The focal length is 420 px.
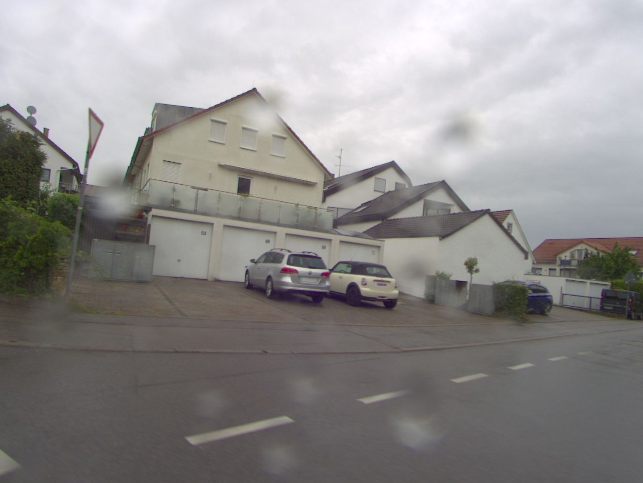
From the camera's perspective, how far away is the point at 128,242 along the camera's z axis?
1294 centimetres

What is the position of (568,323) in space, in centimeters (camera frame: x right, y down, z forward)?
(1046, 336, 1799)

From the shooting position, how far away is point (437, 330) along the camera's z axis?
34.0 feet

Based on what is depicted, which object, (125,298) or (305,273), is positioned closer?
(125,298)

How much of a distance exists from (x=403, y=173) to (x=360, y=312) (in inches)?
1107

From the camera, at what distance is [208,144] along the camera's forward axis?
22.4 meters

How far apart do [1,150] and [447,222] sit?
19.0 meters

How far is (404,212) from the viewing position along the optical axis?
30.5 m

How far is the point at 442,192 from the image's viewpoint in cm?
3222

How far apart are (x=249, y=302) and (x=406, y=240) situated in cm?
1270

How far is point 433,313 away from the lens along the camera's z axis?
582 inches

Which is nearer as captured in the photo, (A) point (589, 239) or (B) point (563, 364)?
(B) point (563, 364)

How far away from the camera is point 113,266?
39.5ft

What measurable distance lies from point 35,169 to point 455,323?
12.7 m

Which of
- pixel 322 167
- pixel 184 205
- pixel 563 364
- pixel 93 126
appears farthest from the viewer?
pixel 322 167

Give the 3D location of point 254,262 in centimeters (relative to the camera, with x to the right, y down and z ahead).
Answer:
(-234, 70, 1450)

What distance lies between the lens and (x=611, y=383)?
7.22m

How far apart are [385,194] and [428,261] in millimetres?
17927

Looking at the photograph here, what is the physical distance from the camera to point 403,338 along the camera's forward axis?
8486mm

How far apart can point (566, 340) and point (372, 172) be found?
1035 inches

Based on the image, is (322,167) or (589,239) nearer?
(322,167)

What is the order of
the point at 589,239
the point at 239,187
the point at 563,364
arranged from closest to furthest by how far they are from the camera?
the point at 563,364, the point at 239,187, the point at 589,239

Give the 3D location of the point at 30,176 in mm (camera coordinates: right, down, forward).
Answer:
(-7898, -1686, 11209)
